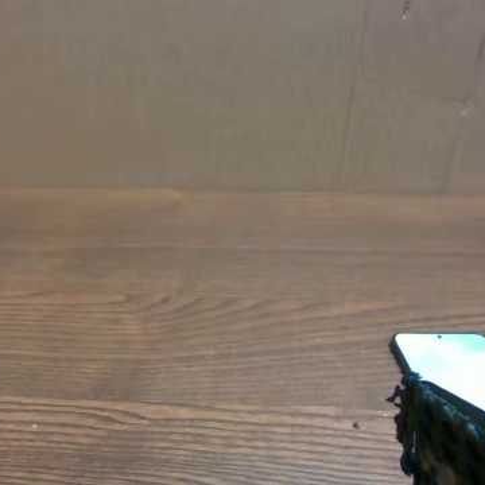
Say the depth of the phone at (456, 361).
Answer: 12.6 inches.
Tell me if the phone at (456, 361) is further right than the fingers. (yes/no)
Answer: Yes.
